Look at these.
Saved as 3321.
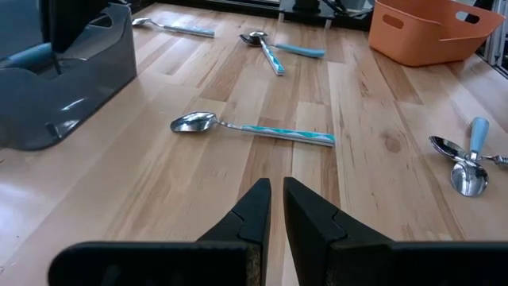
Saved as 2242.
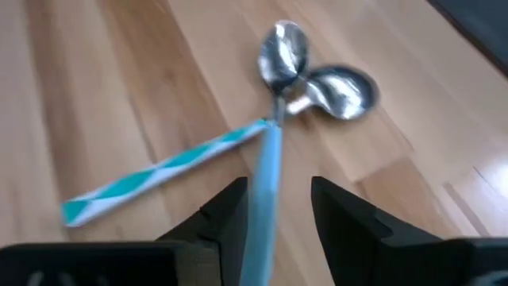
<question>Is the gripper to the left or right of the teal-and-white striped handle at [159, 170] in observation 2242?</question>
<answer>right</answer>
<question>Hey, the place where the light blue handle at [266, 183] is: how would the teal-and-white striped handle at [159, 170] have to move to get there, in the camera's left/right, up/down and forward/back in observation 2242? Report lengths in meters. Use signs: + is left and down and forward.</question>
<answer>[-0.051, +0.006, +0.001]</answer>
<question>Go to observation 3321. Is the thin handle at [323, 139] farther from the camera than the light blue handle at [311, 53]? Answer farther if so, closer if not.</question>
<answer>closer</answer>
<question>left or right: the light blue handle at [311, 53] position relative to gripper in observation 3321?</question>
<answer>right</answer>
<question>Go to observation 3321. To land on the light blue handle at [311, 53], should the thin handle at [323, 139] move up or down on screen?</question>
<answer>up</answer>
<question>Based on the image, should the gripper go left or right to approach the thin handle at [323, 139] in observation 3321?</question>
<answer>right</answer>
